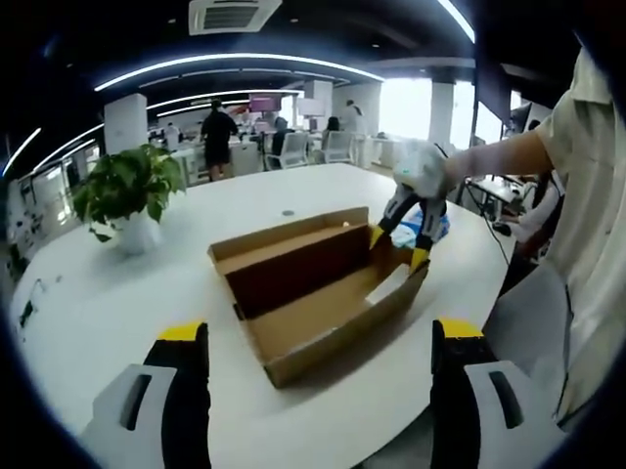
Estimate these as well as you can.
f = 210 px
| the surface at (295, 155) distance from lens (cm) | 273.4 |
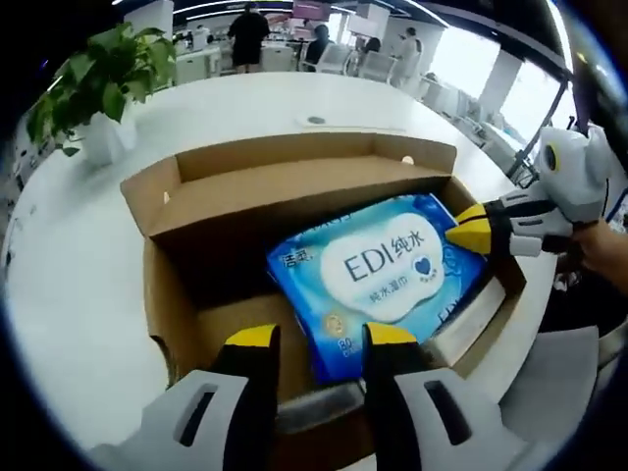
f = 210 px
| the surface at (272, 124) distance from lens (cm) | 36.5 |
